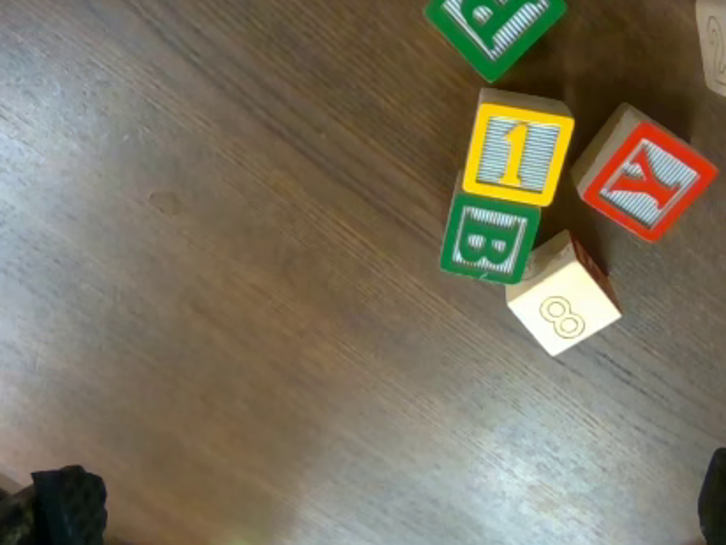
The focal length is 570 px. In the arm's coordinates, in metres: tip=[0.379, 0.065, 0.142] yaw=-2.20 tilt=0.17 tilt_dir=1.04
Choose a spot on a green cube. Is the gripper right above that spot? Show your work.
Green cube: pixel (492, 224)
Spot straight below the gripper: (440, 234)
Gap right in the picture: about 0.017 m
Gap up in the picture: about 0.005 m
Picture right, in the arm's axes = (cos(yaw), sin(yaw)) = (cos(-2.20), sin(-2.20)) = (-0.589, -0.808)
Picture up, in the arm's axes = (-sin(yaw), cos(yaw)) = (0.808, -0.589)
Move = gap right * picture right + gap up * picture up = 0.017 * (-0.589, -0.808) + 0.005 * (0.808, -0.589) = (-0.006, -0.017) m
Target = tip + move = (0.379, 0.065) + (-0.006, -0.017) = (0.373, 0.048) m
Length of the move = sqrt((-0.006)^2 + (-0.017)^2) = 0.018 m
Lined up (within 0.02 m)? 0.018 < 0.02, so yes
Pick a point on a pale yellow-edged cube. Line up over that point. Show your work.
Pale yellow-edged cube: pixel (563, 302)
Spot straight below the gripper: (440, 234)
Gap right in the picture: about 0.045 m
Gap up in the picture: about -0.023 m
Picture right, in the arm's axes = (cos(yaw), sin(yaw)) = (cos(-2.20), sin(-2.20)) = (-0.589, -0.808)
Picture up, in the arm's axes = (-sin(yaw), cos(yaw)) = (0.808, -0.589)
Move = gap right * picture right + gap up * picture up = 0.045 * (-0.589, -0.808) + (-0.023) * (0.808, -0.589) = (-0.045, -0.023) m
Target = tip + move = (0.379, 0.065) + (-0.045, -0.023) = (0.334, 0.042) m
Length of the move = sqrt((-0.045)^2 + (-0.023)^2) = 0.051 m
Lined up to begin with (within 0.02 m)? 0.051 >= 0.02, so no
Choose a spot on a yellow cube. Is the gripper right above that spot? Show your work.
Yellow cube: pixel (522, 124)
Spot straight below the gripper: (440, 234)
Gap right in the picture: about 0.024 m
Gap up in the picture: about 0.040 m
Picture right, in the arm's axes = (cos(yaw), sin(yaw)) = (cos(-2.20), sin(-2.20)) = (-0.589, -0.808)
Picture up, in the arm's axes = (-sin(yaw), cos(yaw)) = (0.808, -0.589)
Move = gap right * picture right + gap up * picture up = 0.024 * (-0.589, -0.808) + 0.040 * (0.808, -0.589) = (0.018, -0.043) m
Target = tip + move = (0.379, 0.065) + (0.018, -0.043) = (0.397, 0.022) m
Length of the move = sqrt(0.018^2 + (-0.043)^2) = 0.047 m
Lined up (within 0.02 m)? 0.047 >= 0.02, so no
